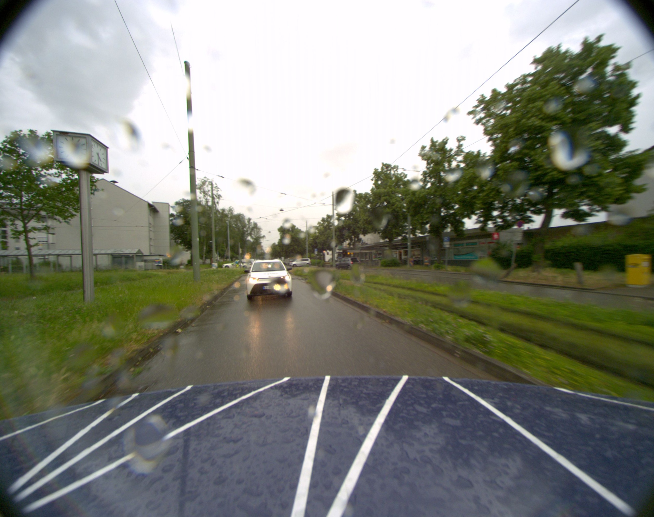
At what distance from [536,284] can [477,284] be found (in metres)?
2.52

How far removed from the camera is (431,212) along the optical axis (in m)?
19.1

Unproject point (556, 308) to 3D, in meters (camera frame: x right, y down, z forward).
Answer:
(5.74, 1.20, 5.78)

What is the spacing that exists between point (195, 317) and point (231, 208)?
6560cm

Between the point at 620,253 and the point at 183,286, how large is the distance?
2390 centimetres

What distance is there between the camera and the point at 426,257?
25965mm

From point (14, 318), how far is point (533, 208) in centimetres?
2431

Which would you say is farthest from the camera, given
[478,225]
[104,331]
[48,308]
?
[478,225]

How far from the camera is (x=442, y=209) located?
21.1 m

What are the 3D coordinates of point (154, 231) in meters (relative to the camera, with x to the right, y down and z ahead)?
(-33.60, -5.77, 44.43)

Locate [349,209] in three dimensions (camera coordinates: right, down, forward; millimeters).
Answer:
(3386, -8398, 37425)

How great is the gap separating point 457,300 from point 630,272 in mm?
8081

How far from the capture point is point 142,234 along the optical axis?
3897 centimetres

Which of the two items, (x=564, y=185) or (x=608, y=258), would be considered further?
(x=608, y=258)

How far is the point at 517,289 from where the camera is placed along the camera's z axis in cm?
1065

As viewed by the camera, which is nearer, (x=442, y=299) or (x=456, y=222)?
(x=442, y=299)

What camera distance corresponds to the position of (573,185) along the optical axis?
11233mm

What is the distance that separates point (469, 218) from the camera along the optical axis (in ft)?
67.8

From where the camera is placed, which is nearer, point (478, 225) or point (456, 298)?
point (456, 298)

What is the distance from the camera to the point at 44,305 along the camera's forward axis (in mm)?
6186

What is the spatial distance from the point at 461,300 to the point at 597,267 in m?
14.3

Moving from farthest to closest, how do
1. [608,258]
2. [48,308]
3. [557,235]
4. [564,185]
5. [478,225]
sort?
[557,235]
[478,225]
[608,258]
[564,185]
[48,308]

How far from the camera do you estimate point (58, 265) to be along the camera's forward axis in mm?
29319
